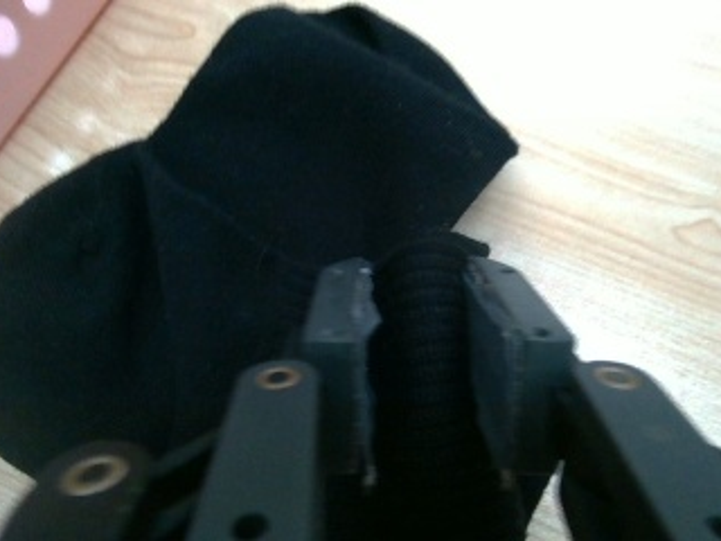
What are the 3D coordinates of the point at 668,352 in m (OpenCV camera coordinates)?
(0.086, 0.023, 0.134)

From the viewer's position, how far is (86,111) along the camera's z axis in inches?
5.80

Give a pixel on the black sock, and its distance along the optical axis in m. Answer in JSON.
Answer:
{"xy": [269, 192], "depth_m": 0.126}

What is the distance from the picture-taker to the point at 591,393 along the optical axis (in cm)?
6.4

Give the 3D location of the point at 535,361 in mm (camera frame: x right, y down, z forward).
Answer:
(25, 13, 70)

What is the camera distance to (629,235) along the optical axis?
0.144m

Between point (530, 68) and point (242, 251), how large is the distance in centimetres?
11.2

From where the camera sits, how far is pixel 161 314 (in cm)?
11.3

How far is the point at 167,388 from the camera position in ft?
0.351

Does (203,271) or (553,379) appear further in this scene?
(203,271)

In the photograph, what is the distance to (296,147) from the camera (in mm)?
128

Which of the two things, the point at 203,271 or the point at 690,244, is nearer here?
the point at 203,271

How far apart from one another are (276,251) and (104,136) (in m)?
0.068

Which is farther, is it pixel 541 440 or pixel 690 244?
pixel 690 244

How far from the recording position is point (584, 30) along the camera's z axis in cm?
16.4

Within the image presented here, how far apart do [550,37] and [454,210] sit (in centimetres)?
8.4

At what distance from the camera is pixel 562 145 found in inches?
5.95
